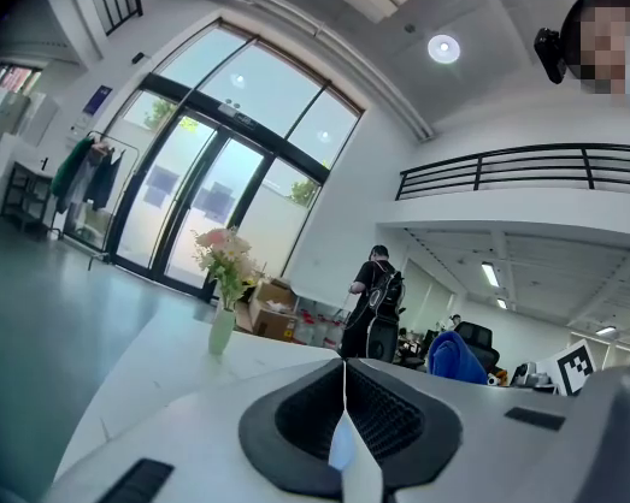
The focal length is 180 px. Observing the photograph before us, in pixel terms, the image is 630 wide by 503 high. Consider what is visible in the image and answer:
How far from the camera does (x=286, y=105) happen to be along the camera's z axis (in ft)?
9.01

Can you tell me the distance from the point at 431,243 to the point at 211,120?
457.8 cm

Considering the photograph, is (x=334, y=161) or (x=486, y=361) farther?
(x=334, y=161)

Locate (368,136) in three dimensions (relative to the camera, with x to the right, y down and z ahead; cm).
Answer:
(94.8, -224.0, 313.5)

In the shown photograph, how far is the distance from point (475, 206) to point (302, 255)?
2.47m

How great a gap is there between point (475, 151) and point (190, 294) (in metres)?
4.99

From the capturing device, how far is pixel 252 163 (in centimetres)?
267.1

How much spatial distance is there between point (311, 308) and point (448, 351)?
239.0 centimetres

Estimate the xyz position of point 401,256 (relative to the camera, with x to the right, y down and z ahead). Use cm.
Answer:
(182.6, 9.3, 356.7)

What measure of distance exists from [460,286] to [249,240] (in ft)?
19.03

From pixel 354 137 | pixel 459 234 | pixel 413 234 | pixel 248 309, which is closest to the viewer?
pixel 248 309

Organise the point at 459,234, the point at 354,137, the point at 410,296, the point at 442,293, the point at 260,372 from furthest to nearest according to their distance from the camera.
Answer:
the point at 442,293, the point at 410,296, the point at 354,137, the point at 459,234, the point at 260,372

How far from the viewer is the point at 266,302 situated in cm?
213.6

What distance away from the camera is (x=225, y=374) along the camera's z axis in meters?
0.36

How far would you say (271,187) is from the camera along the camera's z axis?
2.84 meters

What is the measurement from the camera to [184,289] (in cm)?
235.8

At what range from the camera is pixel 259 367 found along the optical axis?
0.45 meters

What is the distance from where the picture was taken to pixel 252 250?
2.76 meters

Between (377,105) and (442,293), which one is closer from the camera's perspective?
(377,105)

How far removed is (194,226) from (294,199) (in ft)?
5.12

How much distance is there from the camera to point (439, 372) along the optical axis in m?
0.16

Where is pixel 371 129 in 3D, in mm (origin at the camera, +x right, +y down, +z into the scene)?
(1034, -2444, 3161)

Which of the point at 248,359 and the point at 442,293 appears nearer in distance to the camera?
the point at 248,359
